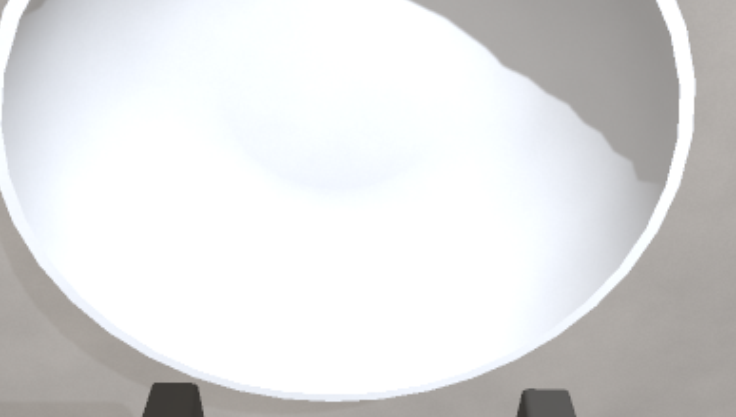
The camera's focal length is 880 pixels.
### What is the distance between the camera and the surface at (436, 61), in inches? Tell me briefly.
The distance between the lens and the surface at (436, 61) is 8.5 inches.

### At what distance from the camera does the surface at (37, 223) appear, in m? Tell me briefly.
The surface at (37, 223) is at a depth of 0.197 meters.

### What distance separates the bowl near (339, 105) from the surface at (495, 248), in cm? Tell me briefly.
The bowl near (339, 105) and the surface at (495, 248) are 5.6 centimeters apart.

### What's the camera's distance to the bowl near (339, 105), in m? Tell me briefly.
From where the picture was taken, the bowl near (339, 105) is about 0.221 meters away.

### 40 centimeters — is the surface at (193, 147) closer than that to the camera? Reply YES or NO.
YES

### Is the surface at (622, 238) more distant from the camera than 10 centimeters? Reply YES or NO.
YES

